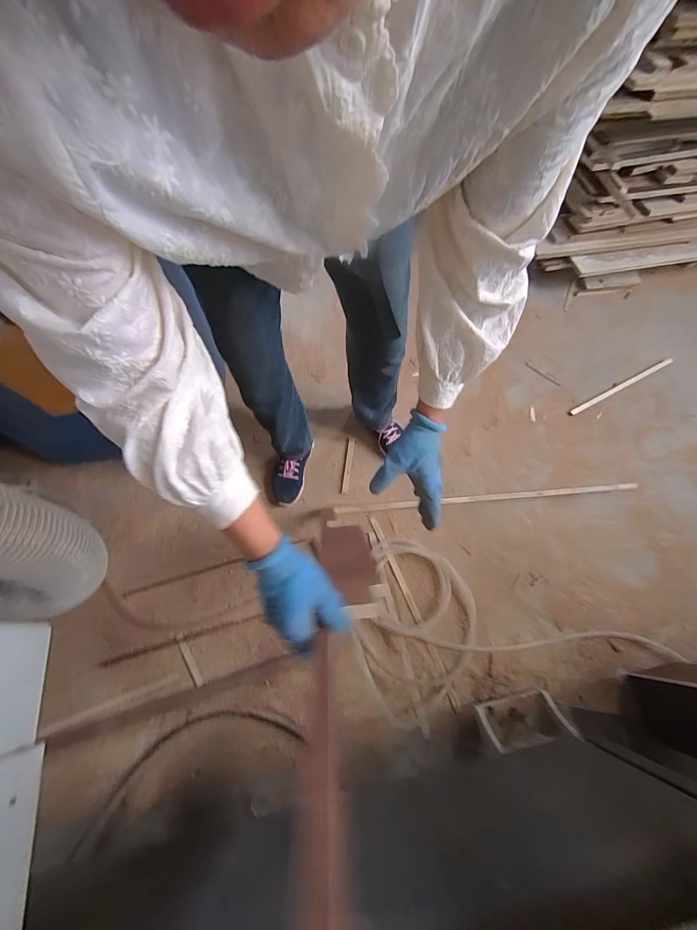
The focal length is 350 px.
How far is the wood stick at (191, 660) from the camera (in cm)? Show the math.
Edge pixels: (181, 639), (198, 687)
Actual span ≈ 13.2 cm
Span in the image = √((198 - 181)² + (687 - 639)²) = 51 px
Depth = focal length · actual span / span in the image = 350 · 13.2 / 51 = 90.6 cm
